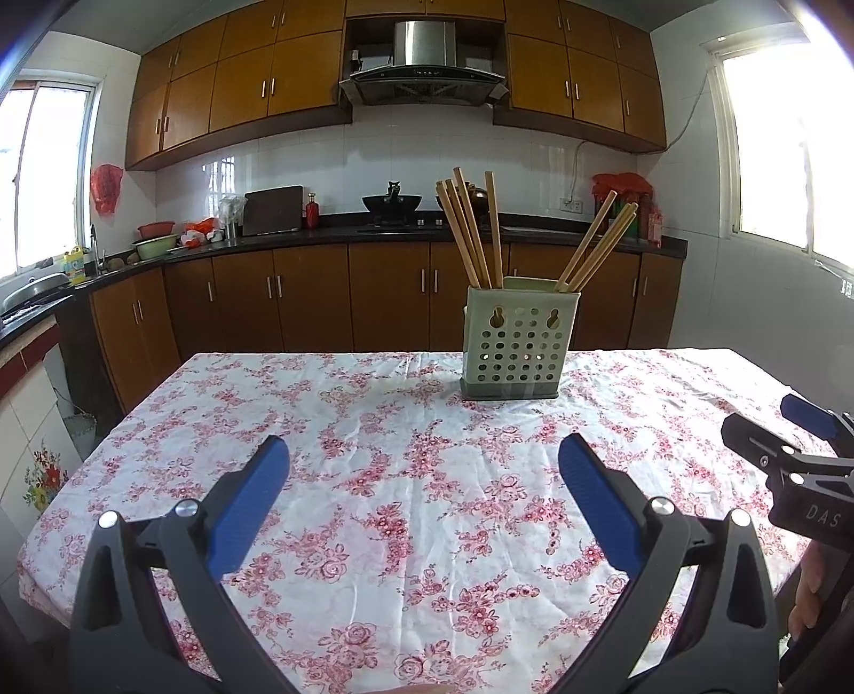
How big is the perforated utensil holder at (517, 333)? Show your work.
True size ≈ 15.4 cm
Opposite edges: (516, 399), (524, 278)
Apparent size = √((524 − 516)² + (399 − 278)²) = 121 px
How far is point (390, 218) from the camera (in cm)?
160.8
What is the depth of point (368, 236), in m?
1.42
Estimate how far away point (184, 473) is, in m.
0.25
